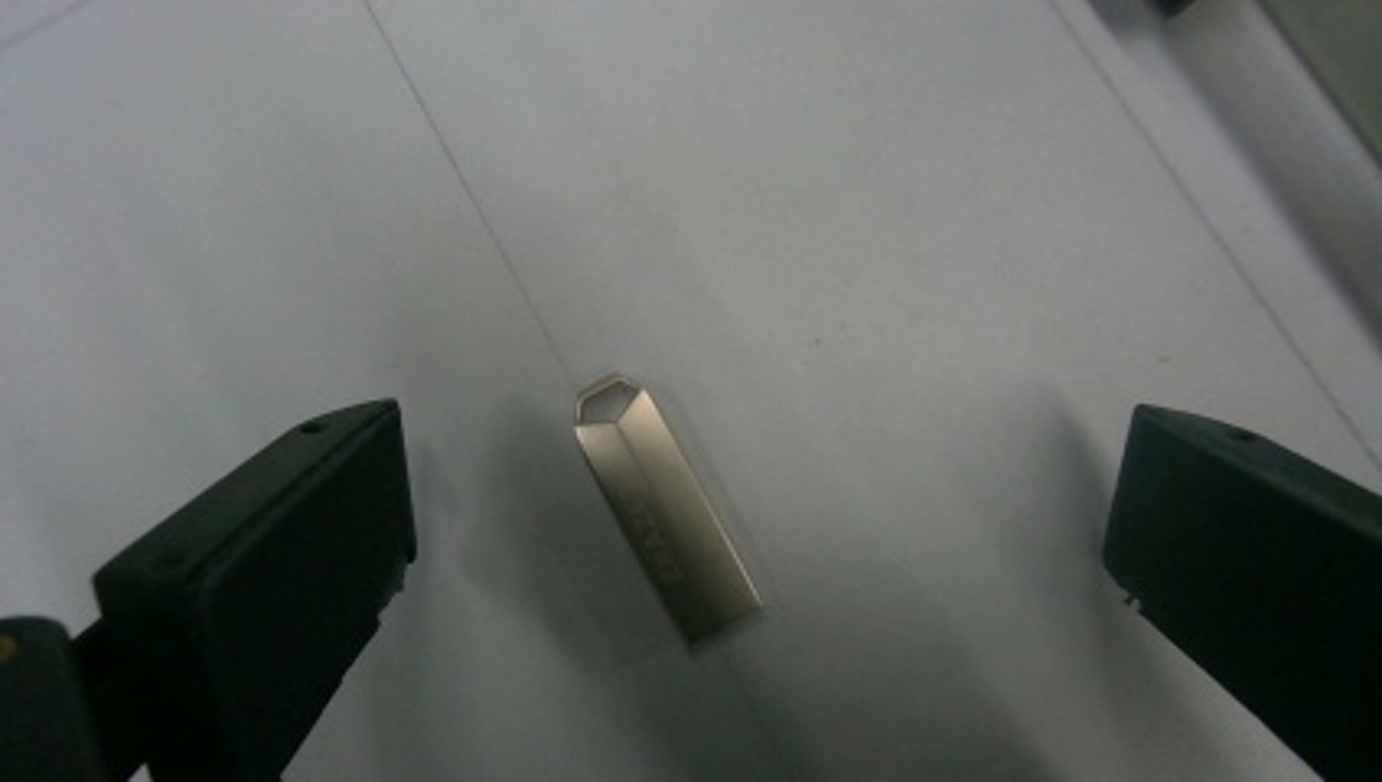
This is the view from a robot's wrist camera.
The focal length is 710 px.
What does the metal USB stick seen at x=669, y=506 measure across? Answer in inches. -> 0.5 inches
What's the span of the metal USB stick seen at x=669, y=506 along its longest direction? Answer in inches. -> 1.6 inches
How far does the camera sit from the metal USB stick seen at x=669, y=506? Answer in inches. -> 4.0 inches
